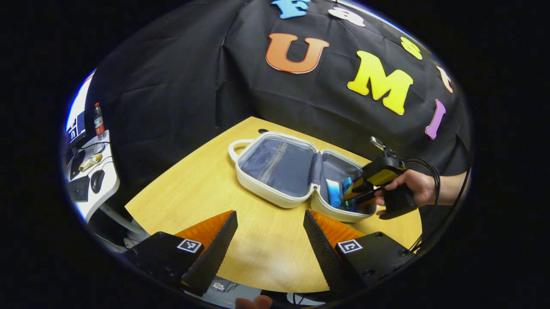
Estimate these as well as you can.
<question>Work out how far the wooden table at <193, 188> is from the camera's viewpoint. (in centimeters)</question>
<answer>28.2 cm.</answer>
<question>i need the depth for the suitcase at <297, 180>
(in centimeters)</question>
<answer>33.5 cm.</answer>
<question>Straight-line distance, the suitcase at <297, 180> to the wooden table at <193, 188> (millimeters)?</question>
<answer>261 mm.</answer>
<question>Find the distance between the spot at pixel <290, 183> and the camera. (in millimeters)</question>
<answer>324 mm.</answer>
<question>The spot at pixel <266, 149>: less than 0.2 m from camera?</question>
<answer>No.</answer>
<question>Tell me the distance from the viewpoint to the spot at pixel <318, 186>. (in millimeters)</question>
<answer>305 mm.</answer>
